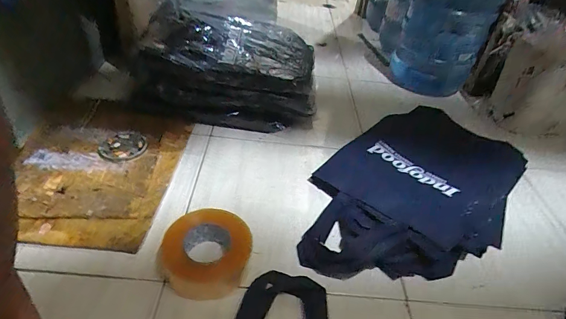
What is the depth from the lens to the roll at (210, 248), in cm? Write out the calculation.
Edge pixels: (157, 254), (250, 254)
Physical size across the line of sight ~ 15.7 cm
Size in pixels = 250 - 157 = 93 px
Focal length ~ 350 px
Depth = focal length * physical size / size in pixels = 350 * 15.7 / 93 = 59.1 cm
